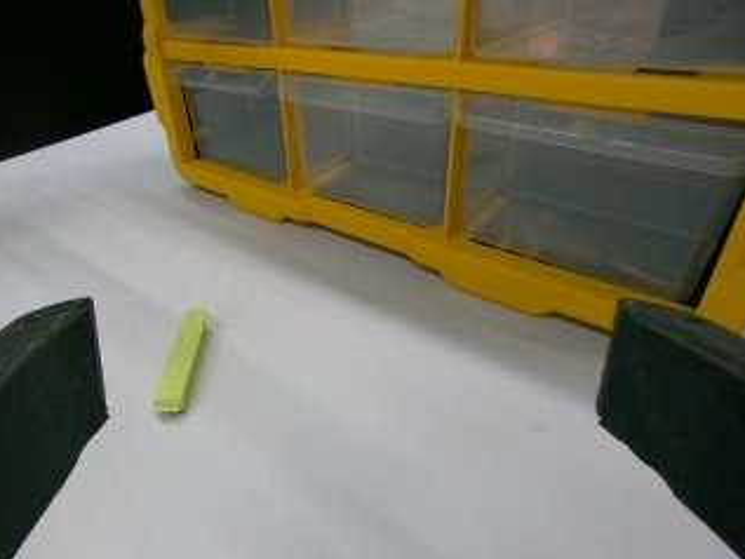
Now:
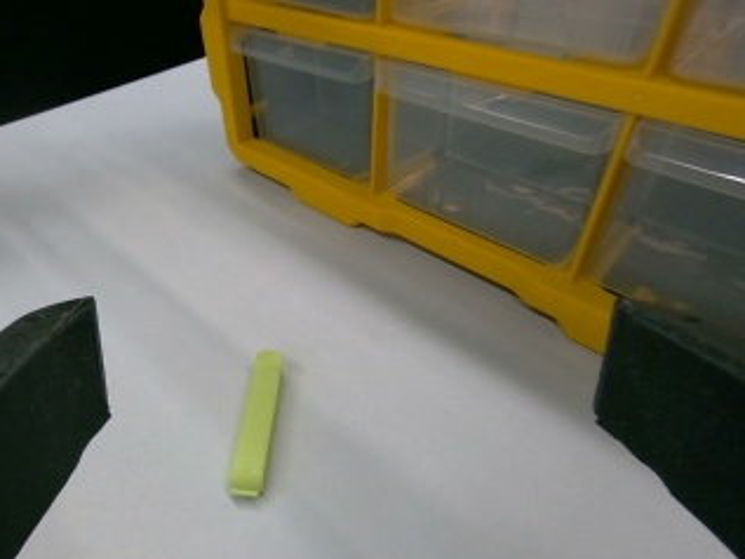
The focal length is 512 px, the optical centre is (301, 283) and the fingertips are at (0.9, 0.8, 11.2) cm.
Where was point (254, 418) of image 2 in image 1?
[178, 355]
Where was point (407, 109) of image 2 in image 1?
[308, 111]
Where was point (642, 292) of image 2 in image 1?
[506, 242]
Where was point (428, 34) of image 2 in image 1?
[312, 49]
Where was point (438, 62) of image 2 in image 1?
[322, 70]
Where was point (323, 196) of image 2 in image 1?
[253, 198]
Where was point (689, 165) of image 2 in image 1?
[498, 121]
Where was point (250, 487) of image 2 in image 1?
[171, 404]
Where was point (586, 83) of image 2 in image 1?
[421, 69]
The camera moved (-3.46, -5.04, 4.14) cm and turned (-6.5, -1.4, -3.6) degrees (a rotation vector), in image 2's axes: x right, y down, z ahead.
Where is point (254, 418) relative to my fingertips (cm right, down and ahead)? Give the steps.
Same point in image 1: (178, 355)
Lens distortion: small
Corrected for the turn = (178, 355) rotated by (6.5, 1.4, 3.6) degrees = (190, 289)
Shift in y = 289 - 418 = -129 px
Pixels from centre = 289 - 283 = 6 px
Depth = (focal length * move down - pixels from centre * move ahead) / shift = (512 * (-5.04) - 6 * 4.14) / (-129) = (-2580.48 - 24.84) / (-129) = -2605.32 / (-129) = 20.2 cm
Right of the camera = (x - centre x) * depth / focal length = (254 - 301) * 20.2 / 512 = -1.9 cm
Down from the camera = (y - centre y) * depth / focal length = (418 - 283) * 20.2 / 512 = 5.3 cm
Offset = (right, down, depth) - fingertips = (-1.9, 5.3, 20.2) - (0.9, 0.8, 11.2) = (-2.8, 4.5, 9.0) cm
Between the fingers? no
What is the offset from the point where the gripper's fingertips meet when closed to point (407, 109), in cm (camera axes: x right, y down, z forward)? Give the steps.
Same point in image 1: (308, 111)
Lens distortion: small
Corrected for the turn = (308, 111) rotated by (6.5, 1.4, 3.6) degrees = (334, 45)
Shift in x = 334 - 407 = -73 px
Pixels from centre = 334 - 301 = 33 px
Depth = (focal length * move right - pixels from centre * move ahead) / shift = (512 * (-3.46) - 33 * 4.14) / (-73) = (-1771.52 - 136.62) / (-73) = -1908.14 / (-73) = 26.1 cm
Right of the camera = (x - centre x) * depth / focal length = (407 - 301) * 26.1 / 512 = 5.4 cm
Down from the camera = (y - centre y) * depth / focal length = (109 - 283) * 26.1 / 512 = -8.9 cm
Offset = (right, down, depth) - fingertips = (5.4, -8.9, 26.1) - (0.9, 0.8, 11.2) = (4.5, -9.7, 14.9) cm
Between the fingers? no
